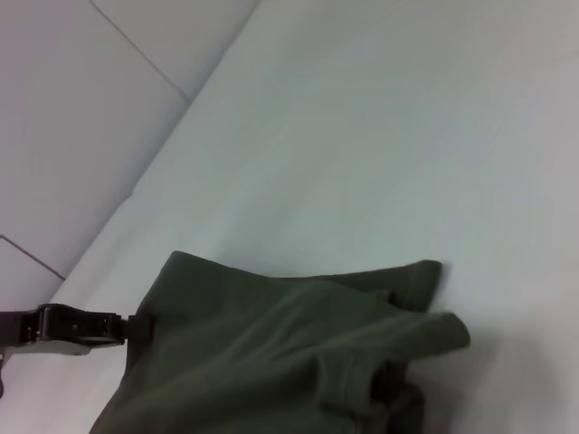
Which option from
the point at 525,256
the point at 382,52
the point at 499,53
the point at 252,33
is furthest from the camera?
the point at 252,33

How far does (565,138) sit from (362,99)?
245mm

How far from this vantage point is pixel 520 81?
39.3cm

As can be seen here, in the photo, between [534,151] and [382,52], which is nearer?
[534,151]

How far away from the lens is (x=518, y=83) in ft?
1.288

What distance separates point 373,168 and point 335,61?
0.257 metres

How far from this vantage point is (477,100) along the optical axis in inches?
16.24

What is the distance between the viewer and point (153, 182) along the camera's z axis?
0.844 meters

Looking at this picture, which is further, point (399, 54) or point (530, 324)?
point (399, 54)

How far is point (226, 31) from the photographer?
1082mm

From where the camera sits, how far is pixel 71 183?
33.94 inches

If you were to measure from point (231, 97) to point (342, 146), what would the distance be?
0.396 meters

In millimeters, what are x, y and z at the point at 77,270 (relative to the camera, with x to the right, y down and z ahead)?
(-318, 77, 808)

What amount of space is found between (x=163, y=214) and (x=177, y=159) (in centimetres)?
14.6

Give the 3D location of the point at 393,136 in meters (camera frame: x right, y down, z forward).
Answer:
(0.083, -0.069, 0.459)

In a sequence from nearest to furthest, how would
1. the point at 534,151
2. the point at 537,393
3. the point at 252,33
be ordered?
the point at 537,393
the point at 534,151
the point at 252,33

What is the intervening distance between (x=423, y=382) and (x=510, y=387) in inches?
1.81

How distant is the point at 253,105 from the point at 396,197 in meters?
0.408

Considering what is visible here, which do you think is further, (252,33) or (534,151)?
(252,33)

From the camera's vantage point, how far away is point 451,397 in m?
0.268

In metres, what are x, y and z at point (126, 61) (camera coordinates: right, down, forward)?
(-0.288, -0.268, 0.942)

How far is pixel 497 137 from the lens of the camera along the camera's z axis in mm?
370

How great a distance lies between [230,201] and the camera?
1.975 ft
